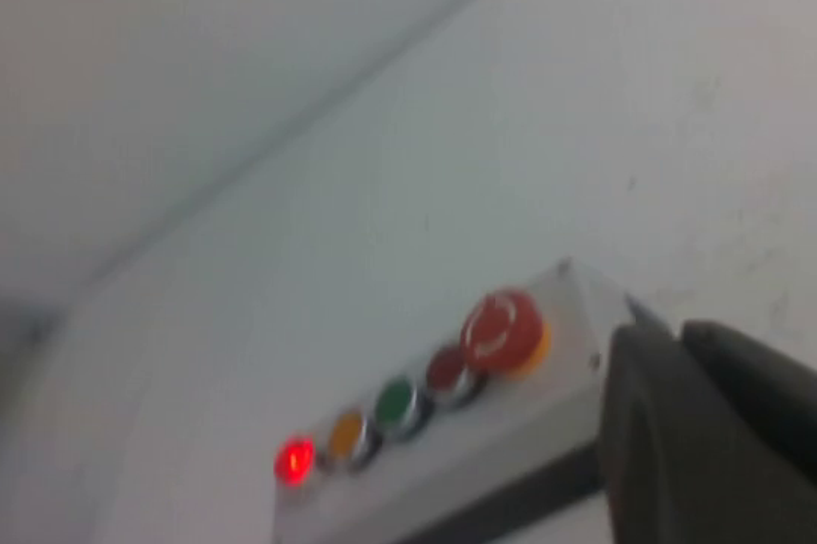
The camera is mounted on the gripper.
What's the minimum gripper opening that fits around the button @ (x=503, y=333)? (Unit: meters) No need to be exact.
Roughly 0.04 meters.
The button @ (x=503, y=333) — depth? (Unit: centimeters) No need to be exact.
Roughly 37 centimeters.
